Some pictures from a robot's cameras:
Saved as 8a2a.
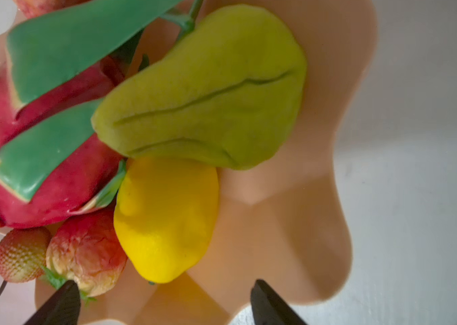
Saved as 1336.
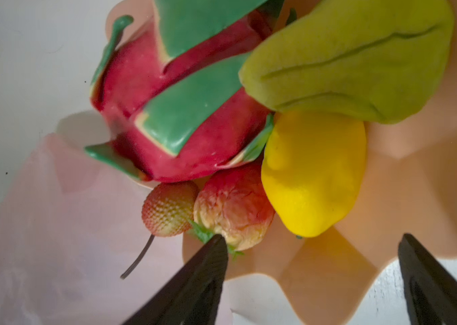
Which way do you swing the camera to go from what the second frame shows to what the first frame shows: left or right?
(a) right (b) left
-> a
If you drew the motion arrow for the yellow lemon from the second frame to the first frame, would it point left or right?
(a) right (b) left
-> b
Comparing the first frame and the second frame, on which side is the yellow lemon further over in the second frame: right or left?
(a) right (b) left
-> a
